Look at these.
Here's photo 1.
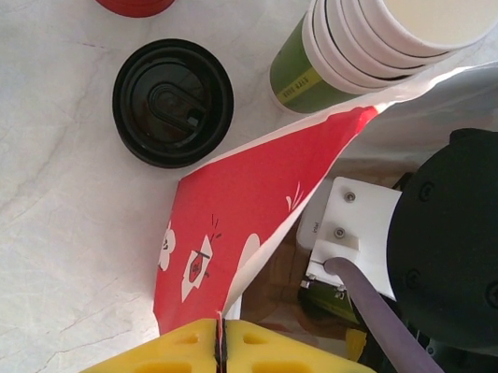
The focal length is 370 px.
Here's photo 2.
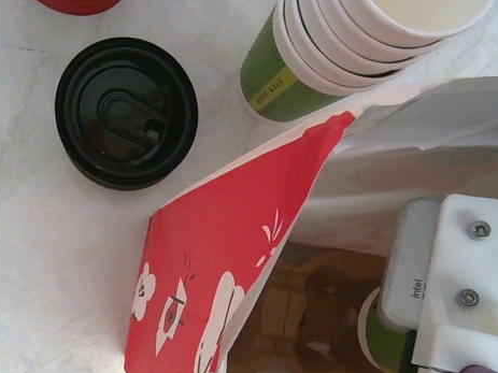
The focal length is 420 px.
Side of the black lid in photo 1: left.
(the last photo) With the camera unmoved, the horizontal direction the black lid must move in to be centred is right.
